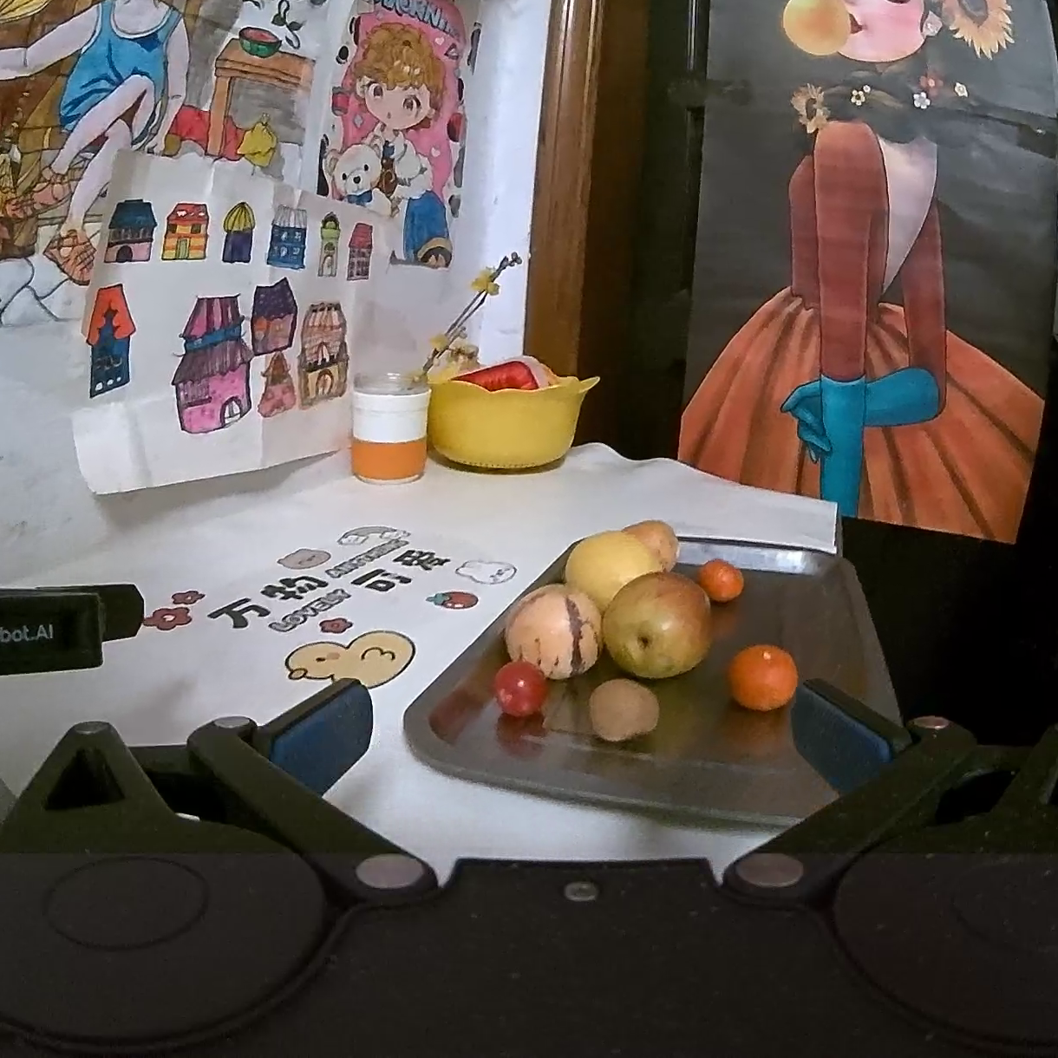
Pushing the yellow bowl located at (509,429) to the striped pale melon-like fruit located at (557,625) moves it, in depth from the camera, closer
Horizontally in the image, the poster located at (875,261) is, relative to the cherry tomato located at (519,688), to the right.
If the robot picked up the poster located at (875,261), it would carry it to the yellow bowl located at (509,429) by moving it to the left in the frame.
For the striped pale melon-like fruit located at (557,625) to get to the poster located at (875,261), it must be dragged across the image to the right.
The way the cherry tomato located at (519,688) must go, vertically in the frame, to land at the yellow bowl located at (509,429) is up.
